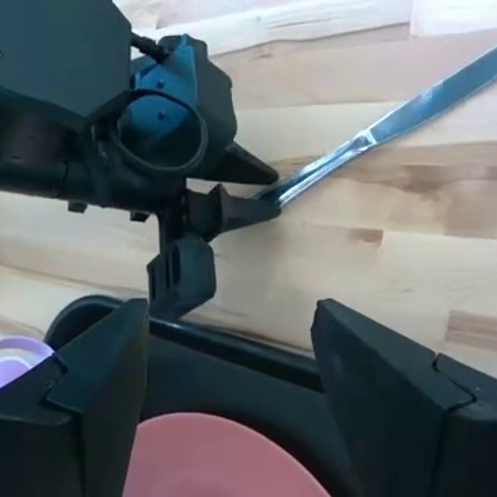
Do you know how far the fingertips are from the knife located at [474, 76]? Answer in millimeters. -> 263
